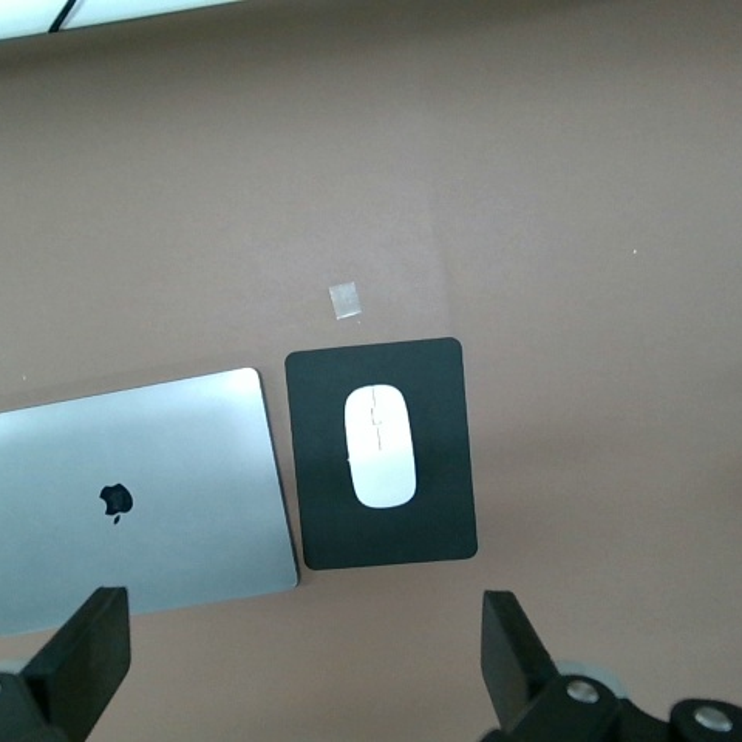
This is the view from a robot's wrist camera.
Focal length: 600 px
Assuming the lens faces south, is the white mouse at 376,416 west or east of the silver laptop at 146,487?
west
A tally swapped the sizes of the two items. Which item, the white mouse at 376,416 or the silver laptop at 146,487, did it record as the small one?
the silver laptop
To pass between the silver laptop at 146,487 and the white mouse at 376,416 without going around either, which side of the silver laptop at 146,487 should the fingers skim past, right or left?
right
Suppose the white mouse at 376,416 exactly fills one box and the silver laptop at 146,487 exactly fills another. Which box holds the silver laptop at 146,487, the bigger box or the smaller box?
the bigger box
